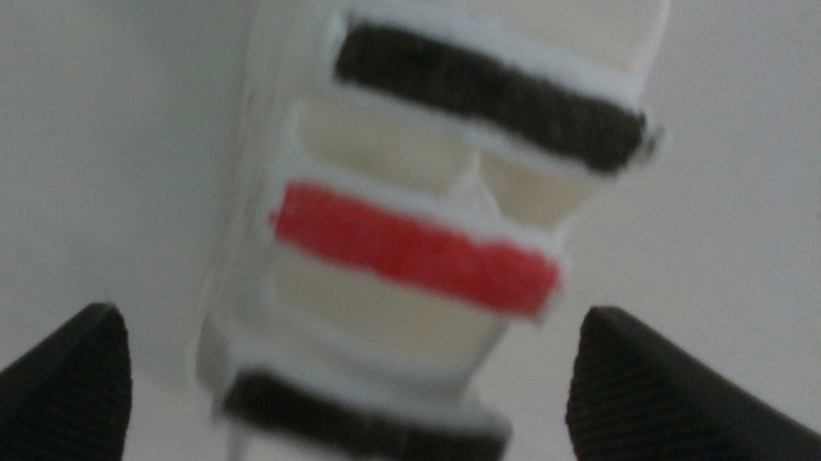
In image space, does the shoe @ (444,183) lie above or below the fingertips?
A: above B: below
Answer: A
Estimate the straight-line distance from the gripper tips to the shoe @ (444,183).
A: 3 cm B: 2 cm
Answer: A
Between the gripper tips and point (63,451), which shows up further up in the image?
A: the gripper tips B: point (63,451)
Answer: A
